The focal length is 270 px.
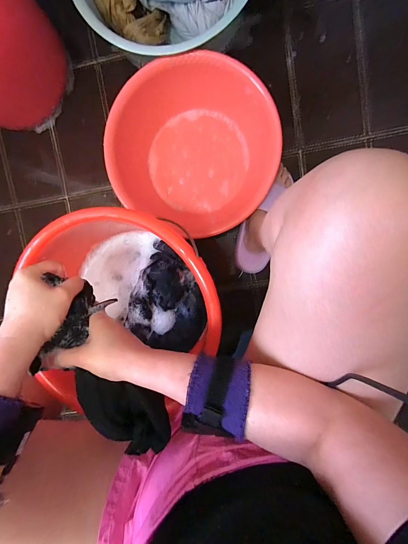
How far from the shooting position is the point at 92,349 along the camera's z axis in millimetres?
321

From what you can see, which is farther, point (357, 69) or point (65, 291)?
point (357, 69)

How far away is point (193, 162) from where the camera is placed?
2.261 feet

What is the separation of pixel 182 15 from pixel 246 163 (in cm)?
31.6

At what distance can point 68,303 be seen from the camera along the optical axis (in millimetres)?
326

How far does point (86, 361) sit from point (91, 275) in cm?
31.4

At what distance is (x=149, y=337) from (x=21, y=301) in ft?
1.03

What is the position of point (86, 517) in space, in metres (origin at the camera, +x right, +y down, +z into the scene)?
(-0.153, 0.320, 0.351)

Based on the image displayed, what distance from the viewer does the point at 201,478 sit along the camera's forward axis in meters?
0.31

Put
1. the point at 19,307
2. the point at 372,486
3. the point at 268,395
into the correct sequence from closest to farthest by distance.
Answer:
the point at 372,486, the point at 268,395, the point at 19,307

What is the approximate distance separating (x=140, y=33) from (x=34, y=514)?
2.693 ft

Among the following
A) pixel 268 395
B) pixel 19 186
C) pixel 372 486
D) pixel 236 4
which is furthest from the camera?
pixel 19 186

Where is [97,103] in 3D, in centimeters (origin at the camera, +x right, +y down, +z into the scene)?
(-27.0, -42.6, 70.3)

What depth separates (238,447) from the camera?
332mm

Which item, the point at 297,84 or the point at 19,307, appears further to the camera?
the point at 297,84

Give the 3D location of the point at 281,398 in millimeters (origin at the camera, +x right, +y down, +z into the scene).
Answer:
(76, 126, 270)

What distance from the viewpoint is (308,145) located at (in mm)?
653

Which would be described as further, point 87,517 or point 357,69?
point 357,69

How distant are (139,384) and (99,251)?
361 mm

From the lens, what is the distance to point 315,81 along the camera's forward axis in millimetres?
644

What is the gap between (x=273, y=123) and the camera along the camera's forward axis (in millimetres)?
544

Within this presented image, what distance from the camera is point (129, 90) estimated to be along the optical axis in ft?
1.83

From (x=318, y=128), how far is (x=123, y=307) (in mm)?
614
